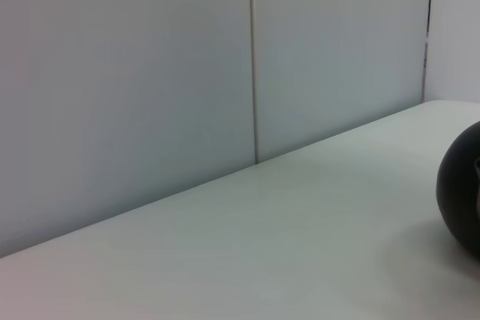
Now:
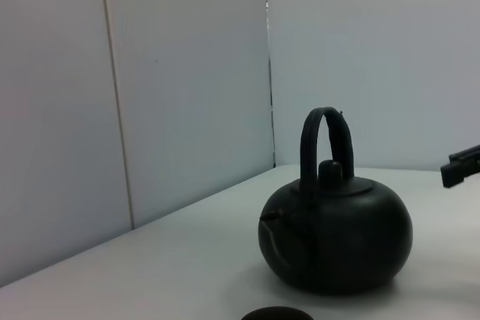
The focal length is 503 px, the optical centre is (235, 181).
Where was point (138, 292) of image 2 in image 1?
[268, 242]
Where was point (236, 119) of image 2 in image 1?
[386, 39]
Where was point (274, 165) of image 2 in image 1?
[422, 100]
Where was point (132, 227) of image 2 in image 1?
[257, 161]
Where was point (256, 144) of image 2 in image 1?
[406, 72]
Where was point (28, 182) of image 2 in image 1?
[146, 97]
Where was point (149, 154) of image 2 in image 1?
[282, 75]
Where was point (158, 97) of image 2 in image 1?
[299, 3]
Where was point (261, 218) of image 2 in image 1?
[475, 163]
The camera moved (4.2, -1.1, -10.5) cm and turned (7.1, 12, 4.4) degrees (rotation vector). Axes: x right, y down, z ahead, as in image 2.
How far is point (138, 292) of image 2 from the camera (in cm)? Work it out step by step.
Same point in image 1: (268, 242)
Lens distortion: small
With the camera's turn undone = (268, 242) rotated by (-7.1, -12, -4.4) degrees = (169, 309)
Shift in x = 169 - 138 = 31 px
Pixels from centre = 169 - 235 = -66 px
Depth = (focal length · move right - pixels from centre · move ahead) / shift = (503 · 4.2 - (-66) · (-10.5)) / 31 = (2112.6 - 693) / 31 = 1419.6 / 31 = 45.8 cm
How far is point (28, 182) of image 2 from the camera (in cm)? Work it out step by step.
Same point in image 1: (146, 97)
Lens distortion: small
With the camera's turn undone = (146, 97) rotated by (-7.1, -12, -4.4) degrees = (29, 169)
Shift in y = 169 - 182 = -13 px
Pixels from centre = 169 - 181 = -12 px
Depth = (focal length · move down - pixels from centre · move ahead) / shift = (503 · (-1.1) - (-12) · (-10.5)) / (-13) = (-553.3 - 126) / (-13) = -679.3 / (-13) = 52.3 cm
